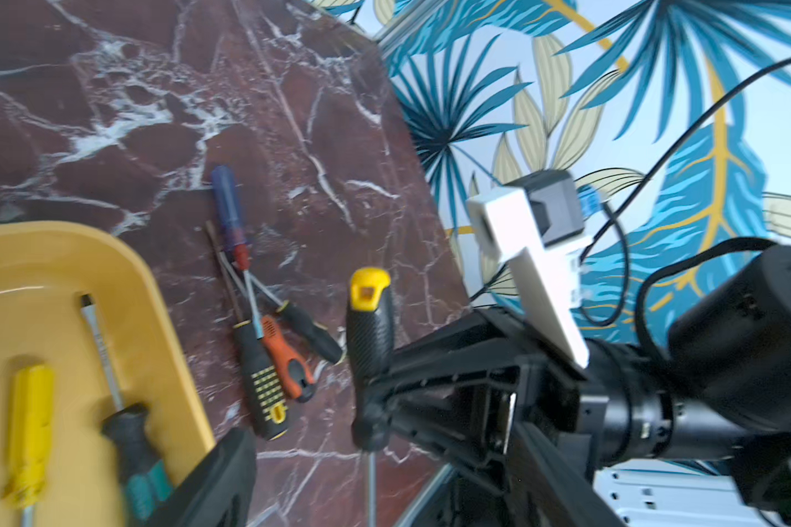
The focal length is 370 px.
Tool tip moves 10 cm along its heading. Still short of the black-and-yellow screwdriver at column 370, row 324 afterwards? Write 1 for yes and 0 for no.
0
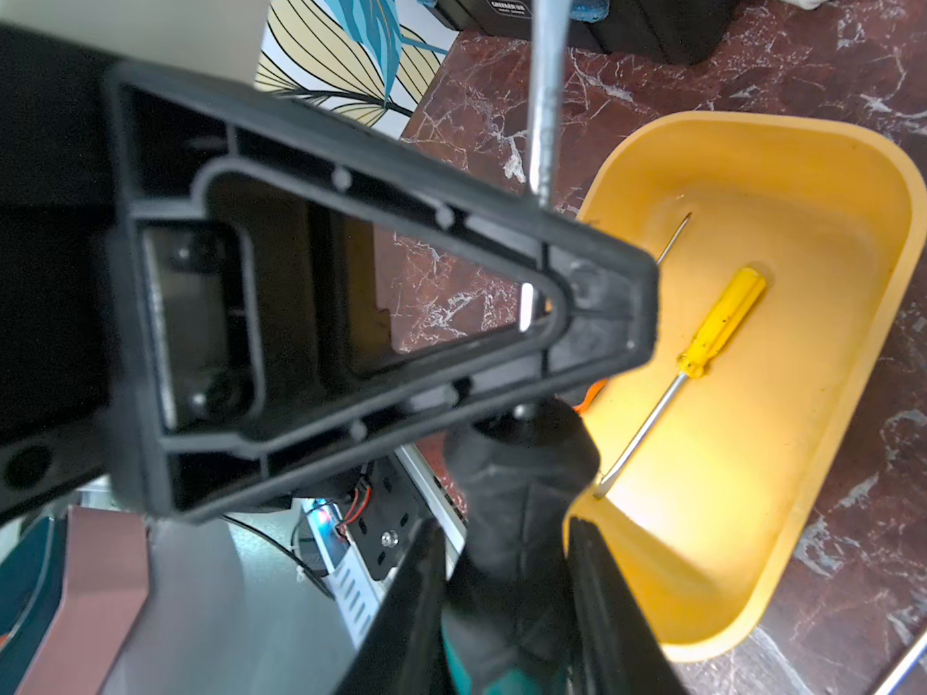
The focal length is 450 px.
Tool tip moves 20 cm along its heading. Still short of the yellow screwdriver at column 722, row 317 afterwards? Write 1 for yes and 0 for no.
0
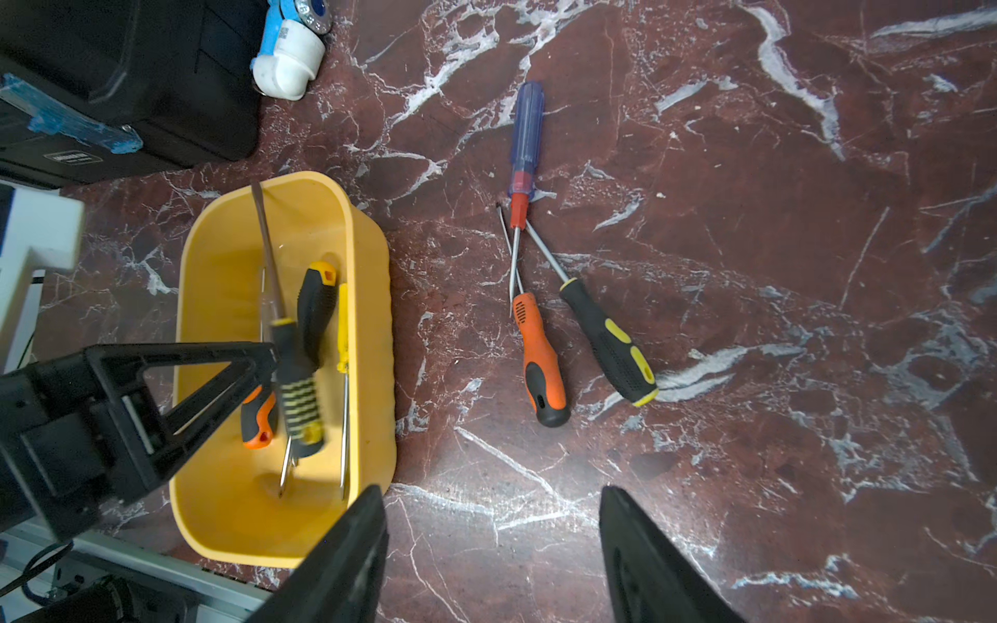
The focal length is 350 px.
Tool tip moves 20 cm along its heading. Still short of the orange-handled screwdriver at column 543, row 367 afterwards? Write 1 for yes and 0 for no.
0
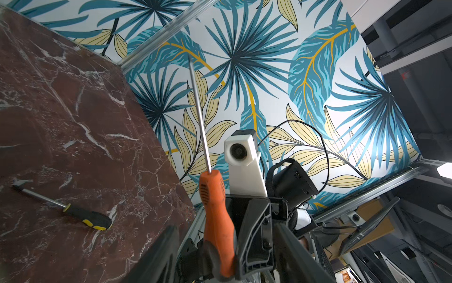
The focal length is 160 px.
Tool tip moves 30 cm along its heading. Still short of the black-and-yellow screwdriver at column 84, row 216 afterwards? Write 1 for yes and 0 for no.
0
